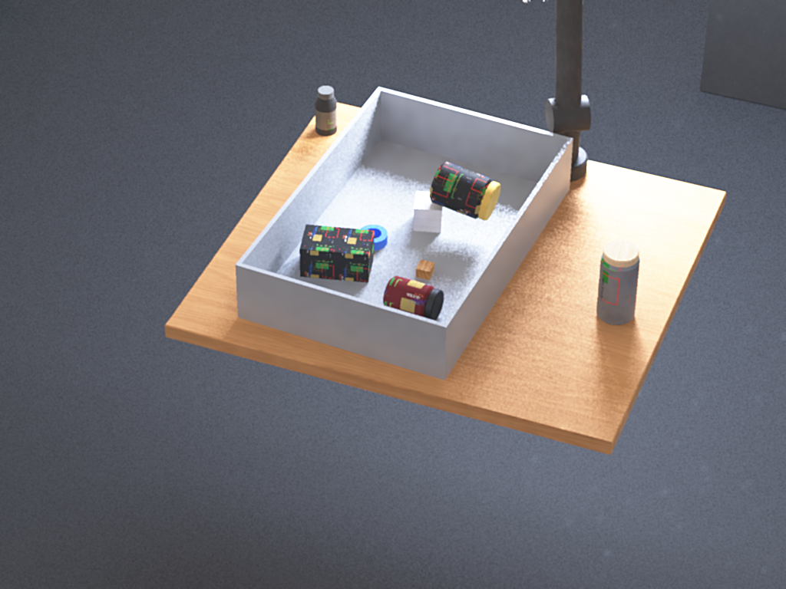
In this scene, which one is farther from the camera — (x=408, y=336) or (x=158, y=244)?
(x=158, y=244)

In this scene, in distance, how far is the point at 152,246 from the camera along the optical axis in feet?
17.760

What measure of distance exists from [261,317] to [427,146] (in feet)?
1.952

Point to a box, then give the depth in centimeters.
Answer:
(336, 253), 412.6 centimeters

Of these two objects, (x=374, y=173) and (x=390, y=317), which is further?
(x=374, y=173)

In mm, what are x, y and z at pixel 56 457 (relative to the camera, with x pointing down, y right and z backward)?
(344, -711, -4861)

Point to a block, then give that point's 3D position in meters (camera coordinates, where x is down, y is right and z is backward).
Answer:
[424,269], at (-0.045, 0.058, -4.160)

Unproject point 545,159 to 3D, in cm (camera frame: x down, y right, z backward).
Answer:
(-25.6, 28.8, -435.5)

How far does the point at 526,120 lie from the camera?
19.093 ft

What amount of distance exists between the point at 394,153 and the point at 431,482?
756 mm

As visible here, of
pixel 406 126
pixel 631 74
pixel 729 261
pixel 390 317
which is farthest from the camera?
pixel 631 74

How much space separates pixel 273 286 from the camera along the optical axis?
13.135 ft

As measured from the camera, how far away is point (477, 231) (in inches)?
168.40

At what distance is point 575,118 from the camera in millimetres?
4320

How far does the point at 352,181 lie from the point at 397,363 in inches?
21.03

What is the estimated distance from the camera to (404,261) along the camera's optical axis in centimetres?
420.8

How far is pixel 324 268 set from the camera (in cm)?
415.1

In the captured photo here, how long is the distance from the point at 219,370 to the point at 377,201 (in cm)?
88.1

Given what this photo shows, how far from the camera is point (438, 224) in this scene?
13.984 feet
